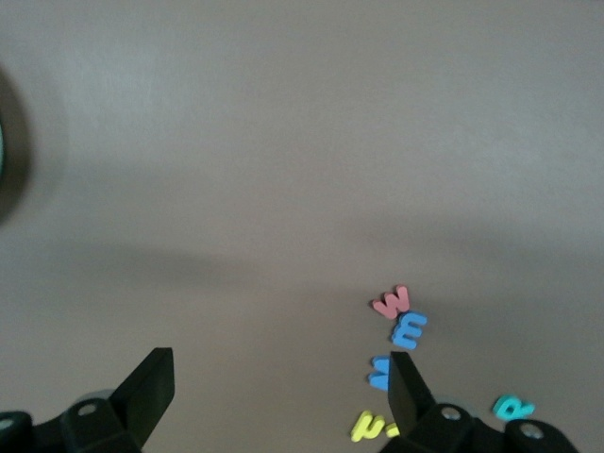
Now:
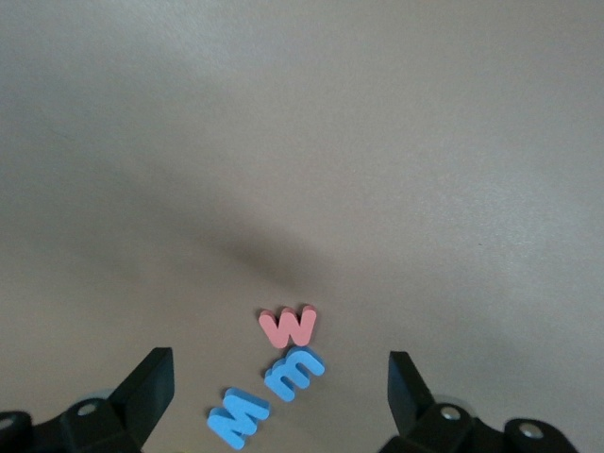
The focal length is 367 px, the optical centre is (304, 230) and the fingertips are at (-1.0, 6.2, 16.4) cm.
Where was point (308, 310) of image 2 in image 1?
[400, 288]
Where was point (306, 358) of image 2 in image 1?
[412, 317]
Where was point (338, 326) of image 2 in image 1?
[422, 288]
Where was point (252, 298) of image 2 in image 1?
[361, 296]
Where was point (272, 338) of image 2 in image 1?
[386, 314]
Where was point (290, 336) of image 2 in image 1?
[397, 308]
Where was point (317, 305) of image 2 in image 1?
[403, 282]
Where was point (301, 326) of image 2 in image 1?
[400, 299]
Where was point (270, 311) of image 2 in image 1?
[377, 299]
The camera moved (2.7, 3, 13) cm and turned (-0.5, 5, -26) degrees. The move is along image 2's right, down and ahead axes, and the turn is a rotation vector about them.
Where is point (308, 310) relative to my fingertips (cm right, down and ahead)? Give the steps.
Match in image 1: (400, 288)
Lens distortion: small
Corrected for the turn = (400, 288) rotated by (0.5, -5, 26) degrees = (334, 312)
Shift in x = 334 - 308 = 26 px
Pixels from centre = 334 - 304 = 30 px
Depth = (focal length * move right - pixels from centre * move ahead) / shift = (367 * 2.7 - 30 * 13) / 26 = (990.9 - 390) / 26 = 600.9 / 26 = 23.1 cm
Right of the camera = (x - centre x) * depth / focal length = (308 - 304) * 23.1 / 367 = 0.3 cm
Down from the camera = (y - centre y) * depth / focal length = (310 - 230) * 23.1 / 367 = 5.0 cm
From the fingertips = (right, down, depth) - fingertips = (0.3, 5.0, 23.1) - (-1.0, 6.2, 16.4) = (1.3, -1.2, 6.7) cm
Between the fingers? no
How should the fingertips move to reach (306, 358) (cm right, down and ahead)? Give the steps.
Match in image 1: (412, 317)
Lens distortion: small
Corrected for the turn = (412, 317) rotated by (0.5, -5, 26) degrees = (332, 343)
Shift in x = 332 - 306 = 26 px
Pixels from centre = 332 - 304 = 28 px
Depth = (focal length * move right - pixels from centre * move ahead) / shift = (367 * 2.7 - 28 * 13) / 26 = (990.9 - 364) / 26 = 626.9 / 26 = 24.1 cm
Right of the camera = (x - centre x) * depth / focal length = (306 - 304) * 24.1 / 367 = 0.1 cm
Down from the camera = (y - centre y) * depth / focal length = (358 - 230) * 24.1 / 367 = 8.4 cm
From the fingertips = (right, down, depth) - fingertips = (0.1, 8.4, 24.1) - (-1.0, 6.2, 16.4) = (1.1, 2.2, 7.7) cm
Between the fingers? no
